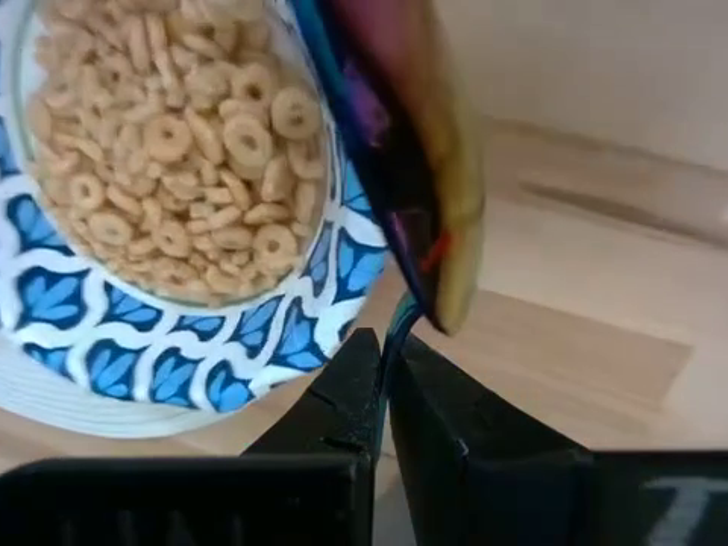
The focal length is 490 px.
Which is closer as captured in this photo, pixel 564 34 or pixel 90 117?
pixel 564 34

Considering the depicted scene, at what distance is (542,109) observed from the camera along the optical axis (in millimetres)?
161

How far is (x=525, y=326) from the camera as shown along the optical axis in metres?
0.196

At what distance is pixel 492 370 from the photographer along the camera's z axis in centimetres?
20.9

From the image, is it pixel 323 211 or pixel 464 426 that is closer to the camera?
pixel 464 426

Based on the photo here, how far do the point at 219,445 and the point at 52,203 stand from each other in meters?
0.151

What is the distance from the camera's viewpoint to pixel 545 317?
0.631 feet

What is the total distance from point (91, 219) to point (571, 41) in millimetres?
184

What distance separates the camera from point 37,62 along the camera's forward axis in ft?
0.600

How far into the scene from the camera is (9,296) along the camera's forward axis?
7.42 inches

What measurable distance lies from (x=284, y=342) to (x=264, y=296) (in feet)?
0.080

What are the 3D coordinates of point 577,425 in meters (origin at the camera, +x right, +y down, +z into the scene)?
(0.090, 0.064, 0.210)

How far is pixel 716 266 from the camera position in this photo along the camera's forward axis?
0.168 meters

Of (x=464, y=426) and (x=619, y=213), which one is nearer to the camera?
(x=464, y=426)

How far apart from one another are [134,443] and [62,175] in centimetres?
17.2

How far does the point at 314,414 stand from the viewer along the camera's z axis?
6.8cm

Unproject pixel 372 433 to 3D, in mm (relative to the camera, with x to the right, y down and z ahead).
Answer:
(1, 22, 68)
